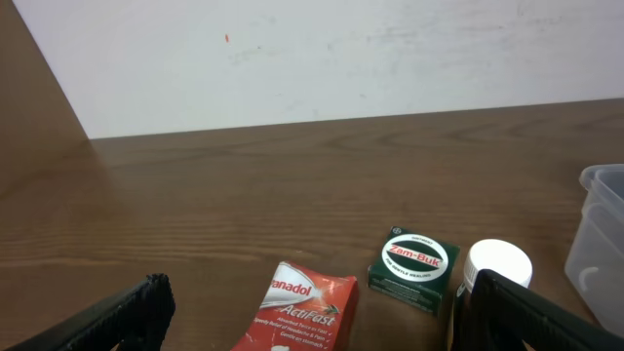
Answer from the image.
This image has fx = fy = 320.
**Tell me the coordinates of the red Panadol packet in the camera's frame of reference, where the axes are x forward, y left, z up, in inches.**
(9.0, 0.2, -4.0)

